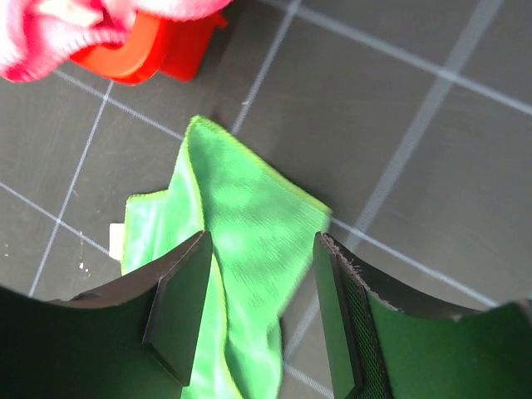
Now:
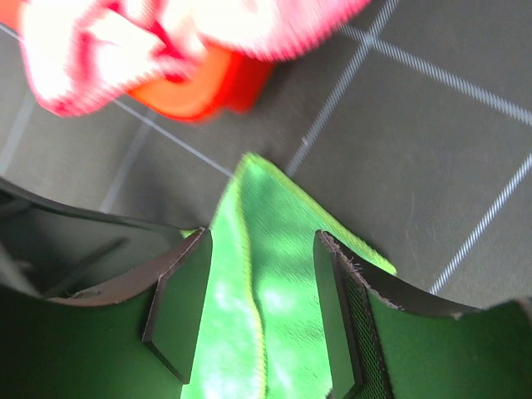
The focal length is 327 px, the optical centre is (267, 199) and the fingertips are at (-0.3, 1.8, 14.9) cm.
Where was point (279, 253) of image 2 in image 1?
[230, 204]
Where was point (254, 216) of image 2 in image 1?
[207, 174]
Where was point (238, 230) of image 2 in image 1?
[192, 187]
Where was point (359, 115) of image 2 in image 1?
[290, 75]
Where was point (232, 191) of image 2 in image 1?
[184, 153]
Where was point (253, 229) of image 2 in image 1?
[207, 185]
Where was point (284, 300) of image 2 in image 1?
[236, 244]
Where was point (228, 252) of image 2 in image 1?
[185, 206]
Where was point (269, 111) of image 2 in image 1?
[211, 79]
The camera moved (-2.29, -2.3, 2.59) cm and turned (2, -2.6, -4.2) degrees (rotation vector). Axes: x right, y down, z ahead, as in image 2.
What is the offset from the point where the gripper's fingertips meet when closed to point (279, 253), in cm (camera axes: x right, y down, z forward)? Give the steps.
In image 1: (230, 204)
Lens distortion: small
Without the rotation = (230, 204) rotated by (-2, 2.6, 4.2) degrees = (244, 213)
Shift in y = 213 − 253 = -40 px
Pixels from centre = 213 − 199 = 14 px
Depth = (focal length × move down − pixels from centre × move ahead) ÷ shift = (327 × (-2.3) − 14 × 2.59) ÷ (-40) = (-752.1 − 36.26) ÷ (-40) = -788.36 ÷ (-40) = 19.7 cm
Right of the camera = (x − centre x) × depth ÷ focal length = (279 − 267) × 19.7 ÷ 327 = 0.7 cm
Down from the camera = (y − centre y) × depth ÷ focal length = (253 − 199) × 19.7 ÷ 327 = 3.3 cm
Offset = (right, down, depth) − fingertips = (0.7, 3.3, 19.7) − (-0.3, 1.8, 14.9) = (1.0, 1.5, 4.8) cm
Would closing now pinch that exact spot? no
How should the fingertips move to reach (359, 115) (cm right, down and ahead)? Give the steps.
In image 1: (290, 75)
Lens distortion: small
Without the rotation = (290, 75) rotated by (-2, 2.6, 4.2) degrees = (313, 90)
Shift in x = 313 − 359 = -46 px
Pixels from centre = 313 − 267 = 46 px
Depth = (focal length × move right − pixels from centre × move ahead) ÷ shift = (327 × (-2.29) − 46 × 2.59) ÷ (-46) = (-748.83 − 119.14) ÷ (-46) = -867.97 ÷ (-46) = 18.9 cm
Right of the camera = (x − centre x) × depth ÷ focal length = (359 − 267) × 18.9 ÷ 327 = 5.3 cm
Down from the camera = (y − centre y) × depth ÷ focal length = (115 − 199) × 18.9 ÷ 327 = -4.9 cm
Offset = (right, down, depth) − fingertips = (5.3, -4.9, 18.9) − (-0.3, 1.8, 14.9) = (5.6, -6.7, 4.0) cm
Would closing now pinch that exact spot? no
